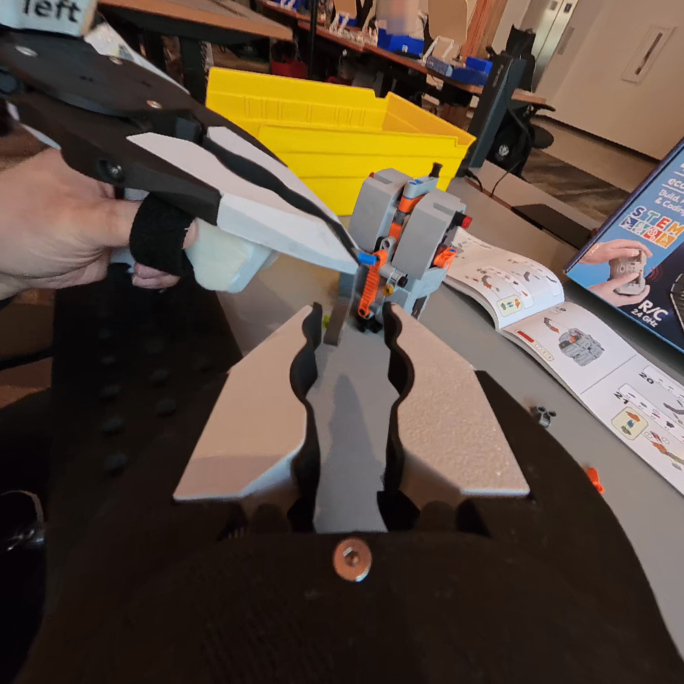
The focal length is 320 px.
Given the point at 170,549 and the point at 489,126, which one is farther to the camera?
the point at 489,126

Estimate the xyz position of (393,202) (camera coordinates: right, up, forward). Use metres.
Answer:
(0.035, 0.091, 0.207)

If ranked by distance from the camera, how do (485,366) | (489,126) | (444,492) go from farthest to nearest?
(489,126) → (485,366) → (444,492)

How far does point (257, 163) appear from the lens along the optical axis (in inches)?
6.23

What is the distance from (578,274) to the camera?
1.146ft

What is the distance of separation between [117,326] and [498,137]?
2891 millimetres

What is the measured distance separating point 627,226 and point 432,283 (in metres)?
0.255

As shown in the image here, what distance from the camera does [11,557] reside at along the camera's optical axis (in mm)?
160

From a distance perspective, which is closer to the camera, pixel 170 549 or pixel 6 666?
pixel 170 549

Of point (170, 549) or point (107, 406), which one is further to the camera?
point (107, 406)

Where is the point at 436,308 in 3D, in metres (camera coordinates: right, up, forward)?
(0.094, 0.034, 0.313)

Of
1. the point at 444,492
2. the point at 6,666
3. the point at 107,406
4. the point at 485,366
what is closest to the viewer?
the point at 444,492

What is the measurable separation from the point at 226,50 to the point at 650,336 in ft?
18.046

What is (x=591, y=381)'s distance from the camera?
0.270 m

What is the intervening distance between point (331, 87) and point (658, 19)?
784.2cm

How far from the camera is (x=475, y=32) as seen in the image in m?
2.668

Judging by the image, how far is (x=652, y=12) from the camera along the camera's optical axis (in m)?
4.603

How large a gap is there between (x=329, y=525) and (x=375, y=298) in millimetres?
150

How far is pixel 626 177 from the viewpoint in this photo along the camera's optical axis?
13.107 ft

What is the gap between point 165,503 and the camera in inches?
2.55

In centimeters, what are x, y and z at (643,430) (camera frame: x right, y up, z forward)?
(24.0, -6.9, 24.5)

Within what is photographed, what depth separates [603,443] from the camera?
23.2cm

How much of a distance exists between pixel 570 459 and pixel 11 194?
0.236 metres
